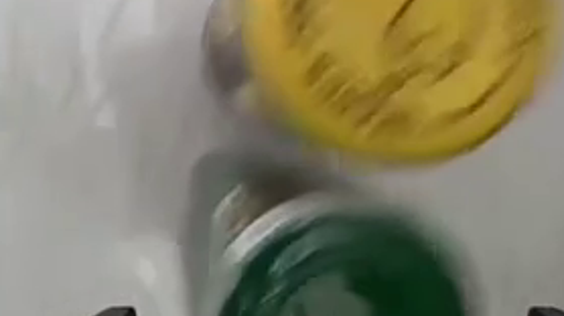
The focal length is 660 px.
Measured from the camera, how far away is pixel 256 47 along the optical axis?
3.79 inches

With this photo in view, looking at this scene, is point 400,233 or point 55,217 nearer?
point 400,233

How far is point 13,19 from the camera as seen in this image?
18.9 cm

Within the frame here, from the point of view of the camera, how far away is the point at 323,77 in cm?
9.6

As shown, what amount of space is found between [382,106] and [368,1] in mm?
15

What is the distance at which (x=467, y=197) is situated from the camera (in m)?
0.223

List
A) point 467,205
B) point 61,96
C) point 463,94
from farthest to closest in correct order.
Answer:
point 467,205 → point 61,96 → point 463,94

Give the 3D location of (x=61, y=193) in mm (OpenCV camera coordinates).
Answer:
(-66, 11, 196)

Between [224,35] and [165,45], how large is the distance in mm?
18

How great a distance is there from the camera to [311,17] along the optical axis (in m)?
0.094

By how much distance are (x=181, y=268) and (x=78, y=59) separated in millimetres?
70

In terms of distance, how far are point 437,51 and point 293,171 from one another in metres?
0.115

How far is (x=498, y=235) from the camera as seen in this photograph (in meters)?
0.227

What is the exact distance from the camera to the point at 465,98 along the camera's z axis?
0.099 m

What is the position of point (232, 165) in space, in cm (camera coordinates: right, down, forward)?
(-1.5, 0.3, 20.6)

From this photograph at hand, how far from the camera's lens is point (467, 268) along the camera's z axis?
0.741 feet

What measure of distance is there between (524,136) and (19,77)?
162mm

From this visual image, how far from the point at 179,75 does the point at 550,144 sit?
0.418 feet

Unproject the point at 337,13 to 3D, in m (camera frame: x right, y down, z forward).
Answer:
(0.008, -0.020, 0.095)

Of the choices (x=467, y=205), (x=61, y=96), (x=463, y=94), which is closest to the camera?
(x=463, y=94)

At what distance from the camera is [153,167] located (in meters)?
0.201
